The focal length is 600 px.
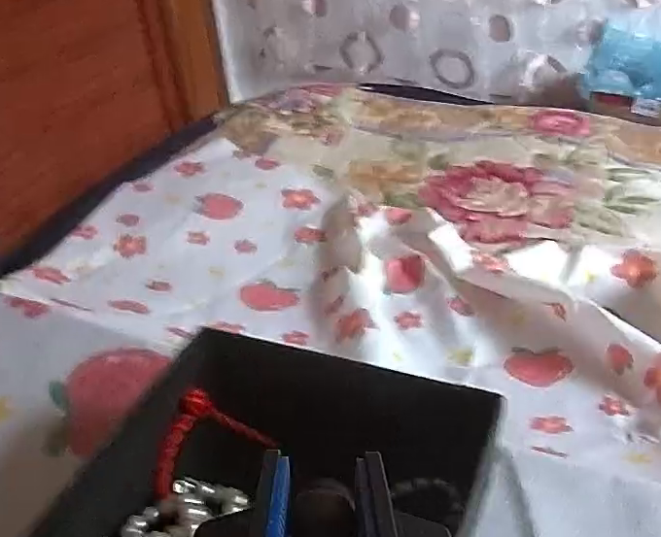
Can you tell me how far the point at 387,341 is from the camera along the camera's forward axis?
674mm

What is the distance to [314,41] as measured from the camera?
6.838 ft

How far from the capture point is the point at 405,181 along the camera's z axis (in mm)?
1058

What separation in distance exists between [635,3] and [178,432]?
189.4cm

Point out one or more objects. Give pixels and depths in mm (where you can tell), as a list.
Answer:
- cloth (569, 292): 681 mm
- black jewelry box (316, 389): 227 mm
- red cord (193, 402)

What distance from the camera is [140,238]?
2.802ft

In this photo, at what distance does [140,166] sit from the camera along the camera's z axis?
1.099m

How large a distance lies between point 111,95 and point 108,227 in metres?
0.401

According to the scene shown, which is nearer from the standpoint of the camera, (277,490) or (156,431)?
(277,490)

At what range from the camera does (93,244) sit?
81.8 cm

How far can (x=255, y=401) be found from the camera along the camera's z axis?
244 mm

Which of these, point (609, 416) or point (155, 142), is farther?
point (155, 142)

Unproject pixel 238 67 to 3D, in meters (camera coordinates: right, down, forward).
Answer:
(-0.359, -0.803, 2.270)

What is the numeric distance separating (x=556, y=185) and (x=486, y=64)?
1036 mm

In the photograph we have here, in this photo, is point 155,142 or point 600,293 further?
point 155,142

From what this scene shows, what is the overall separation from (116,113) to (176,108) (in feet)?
0.628

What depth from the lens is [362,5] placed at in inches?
76.11

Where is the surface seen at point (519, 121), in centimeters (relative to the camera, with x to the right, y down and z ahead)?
(39.5, -31.3, 119.3)
